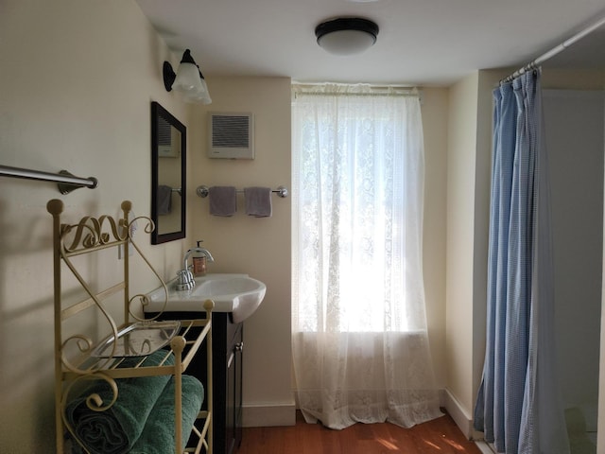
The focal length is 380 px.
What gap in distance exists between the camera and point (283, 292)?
247 cm

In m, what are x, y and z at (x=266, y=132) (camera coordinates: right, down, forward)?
(-0.24, -0.61, 2.47)

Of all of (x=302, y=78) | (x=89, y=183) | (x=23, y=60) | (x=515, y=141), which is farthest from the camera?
(x=302, y=78)

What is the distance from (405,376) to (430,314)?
18.1 inches

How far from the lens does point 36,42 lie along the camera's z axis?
0.96 meters

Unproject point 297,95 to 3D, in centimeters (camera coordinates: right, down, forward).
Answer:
(-3, -87, 253)

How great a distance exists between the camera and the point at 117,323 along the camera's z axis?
1.43 m

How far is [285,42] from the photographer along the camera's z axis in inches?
75.7

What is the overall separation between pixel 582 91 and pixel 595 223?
2.63ft

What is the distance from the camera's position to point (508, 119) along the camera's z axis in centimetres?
205

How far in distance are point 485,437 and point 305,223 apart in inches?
65.0

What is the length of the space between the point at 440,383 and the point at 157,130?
96.1 inches

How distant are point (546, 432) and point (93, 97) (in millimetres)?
2489

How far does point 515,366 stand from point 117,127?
7.13 ft

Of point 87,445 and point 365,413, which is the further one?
point 365,413

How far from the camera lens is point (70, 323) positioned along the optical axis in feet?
3.65

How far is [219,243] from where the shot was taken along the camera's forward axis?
248 cm

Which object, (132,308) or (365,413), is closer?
(132,308)

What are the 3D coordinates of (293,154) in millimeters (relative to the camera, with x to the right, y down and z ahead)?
(-59, -479, 2527)

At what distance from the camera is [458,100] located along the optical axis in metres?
2.50

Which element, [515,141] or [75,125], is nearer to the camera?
[75,125]

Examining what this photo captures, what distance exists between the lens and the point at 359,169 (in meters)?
2.52

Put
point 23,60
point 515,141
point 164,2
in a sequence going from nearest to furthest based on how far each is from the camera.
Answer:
point 23,60 < point 164,2 < point 515,141
